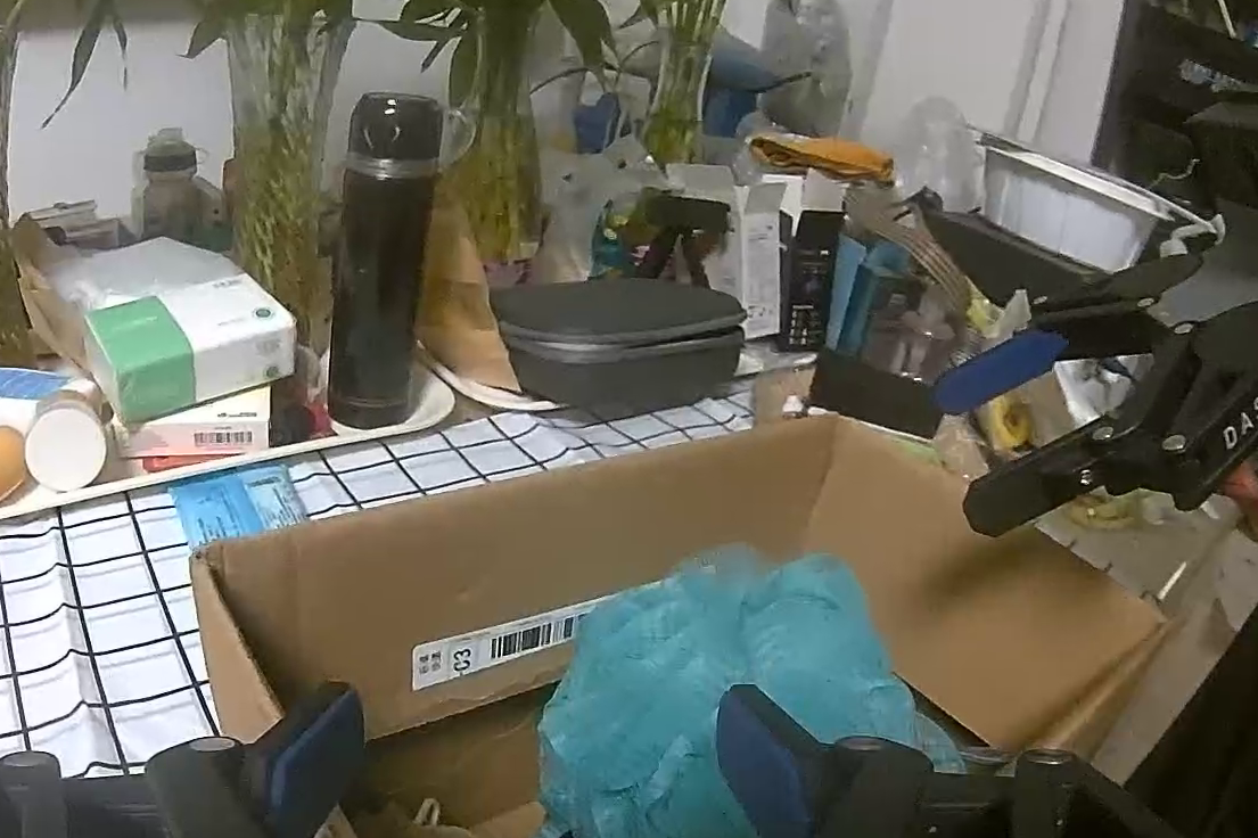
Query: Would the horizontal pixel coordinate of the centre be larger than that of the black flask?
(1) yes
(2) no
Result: 1
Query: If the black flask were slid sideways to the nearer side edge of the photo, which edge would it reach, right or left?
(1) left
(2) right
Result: 1
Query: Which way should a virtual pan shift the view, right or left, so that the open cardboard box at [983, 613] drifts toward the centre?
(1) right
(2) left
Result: 1
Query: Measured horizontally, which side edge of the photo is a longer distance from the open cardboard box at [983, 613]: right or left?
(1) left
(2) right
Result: 1
